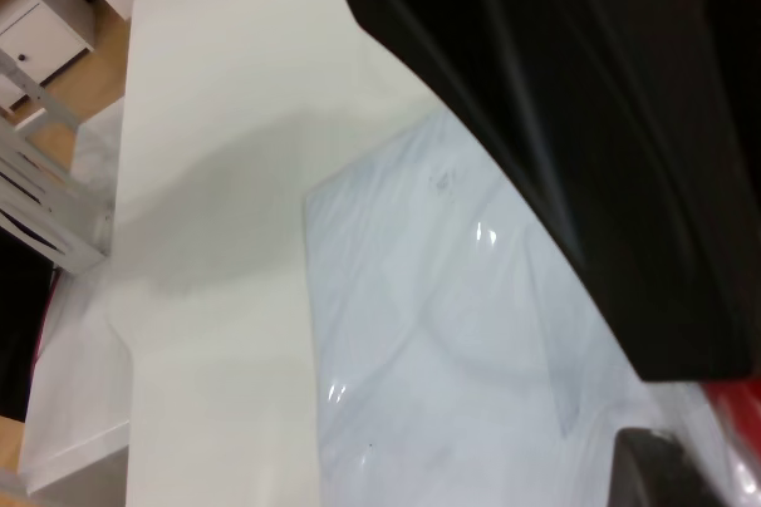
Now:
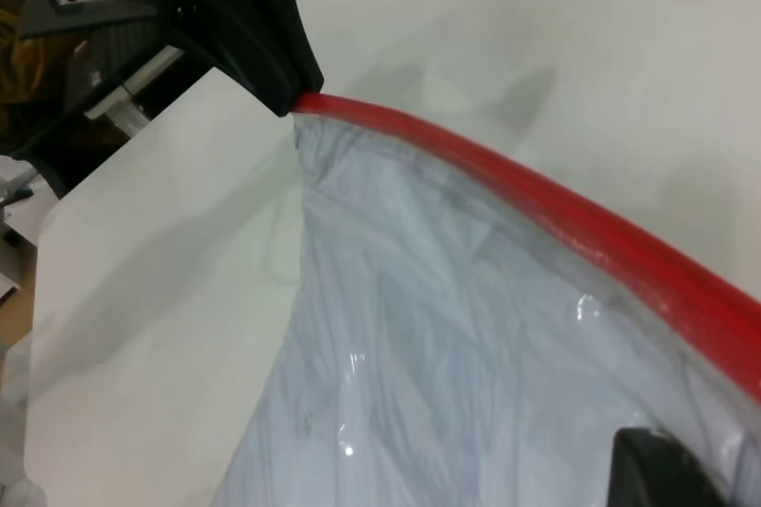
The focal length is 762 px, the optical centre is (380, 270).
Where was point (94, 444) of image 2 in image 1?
[200, 311]
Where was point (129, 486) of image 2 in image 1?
[245, 383]
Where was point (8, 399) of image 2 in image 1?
[78, 180]
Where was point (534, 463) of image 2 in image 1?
out of view
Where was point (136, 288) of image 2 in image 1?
[259, 113]
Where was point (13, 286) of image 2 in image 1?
[85, 47]
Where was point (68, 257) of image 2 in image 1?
[172, 52]
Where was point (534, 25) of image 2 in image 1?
out of view
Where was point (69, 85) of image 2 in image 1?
out of view
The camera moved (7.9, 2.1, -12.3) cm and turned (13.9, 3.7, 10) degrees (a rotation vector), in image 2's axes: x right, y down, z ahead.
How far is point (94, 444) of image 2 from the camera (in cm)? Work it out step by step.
Match in image 1: (200, 311)
Lens distortion: small
Corrected for the turn = (200, 311) rotated by (-13.9, -3.7, -10) degrees = (164, 542)
Parallax in y = 542 - 444 = 98 px
Pixels from centre = 542 - 270 = 272 px
Depth = (focal length · move down - pixels from centre · move ahead) / parallax = (762 · 2.1 - 272 · (-12.3)) / 98 = (1600.2 - (-3345.6)) / 98 = 4945.8 / 98 = 50.5 cm
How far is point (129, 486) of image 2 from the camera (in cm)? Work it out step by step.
Match in image 1: (245, 383)
Lens distortion: small
Corrected for the turn = (245, 383) rotated by (-13.9, -3.7, -10) degrees = (222, 614)
Parallax in y = 614 - 486 = 128 px
Pixels from centre = 614 - 270 = 344 px
Depth = (focal length · move down - pixels from centre · move ahead) / parallax = (762 · 2.1 - 344 · (-12.3)) / 128 = (1600.2 - (-4231.2)) / 128 = 5831.4 / 128 = 45.6 cm
